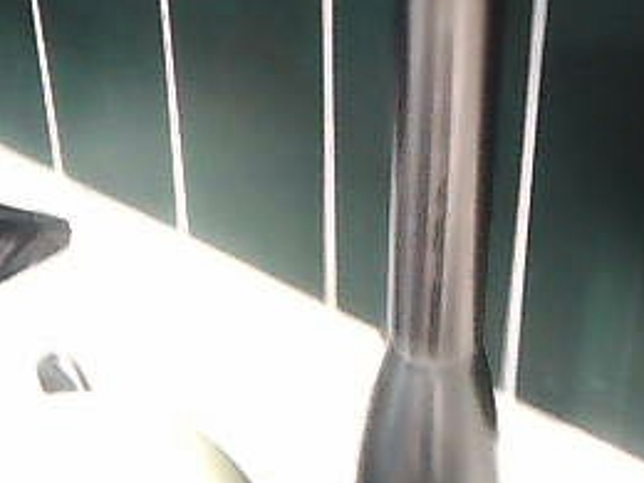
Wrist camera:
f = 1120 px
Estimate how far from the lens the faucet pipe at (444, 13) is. 0.242m
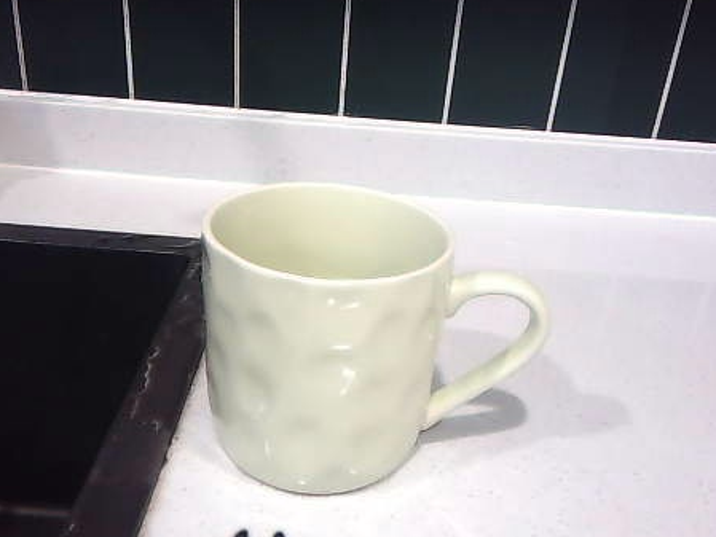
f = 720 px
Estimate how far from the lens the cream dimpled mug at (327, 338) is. 0.237m
